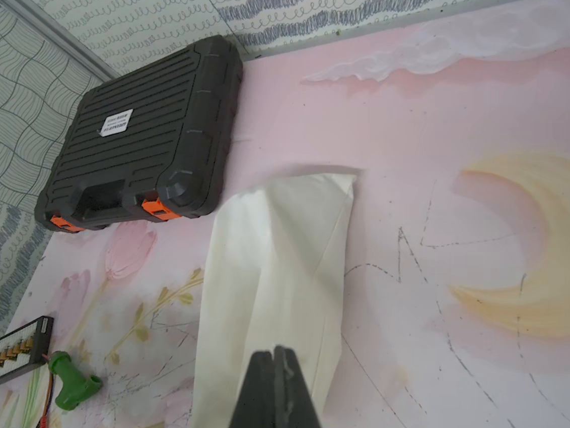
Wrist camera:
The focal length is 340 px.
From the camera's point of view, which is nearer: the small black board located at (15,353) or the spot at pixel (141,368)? The spot at pixel (141,368) is nearer the lens.
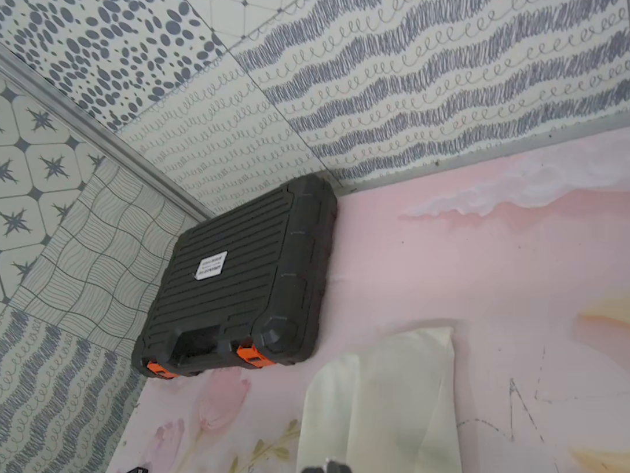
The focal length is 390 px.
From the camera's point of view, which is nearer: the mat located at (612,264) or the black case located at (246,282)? The mat is nearer the lens.
